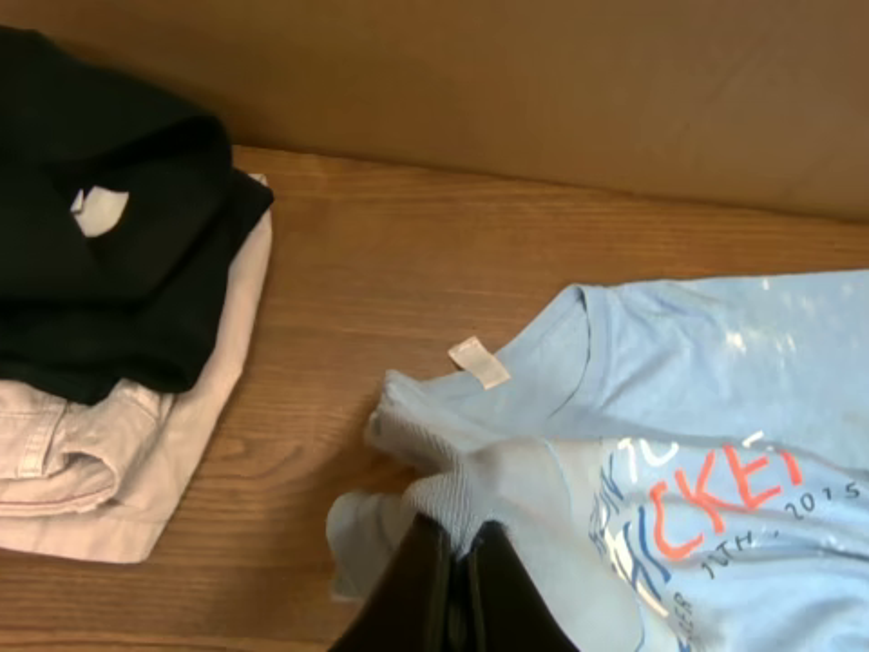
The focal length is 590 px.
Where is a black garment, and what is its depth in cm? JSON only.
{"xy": [17, 125], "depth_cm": 30.2}
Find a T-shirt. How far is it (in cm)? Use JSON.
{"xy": [721, 446], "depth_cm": 44.6}
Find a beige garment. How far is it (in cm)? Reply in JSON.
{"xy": [26, 471], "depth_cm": 30.8}
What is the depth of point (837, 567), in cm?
41.4
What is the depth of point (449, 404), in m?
0.44
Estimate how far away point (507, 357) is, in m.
0.47
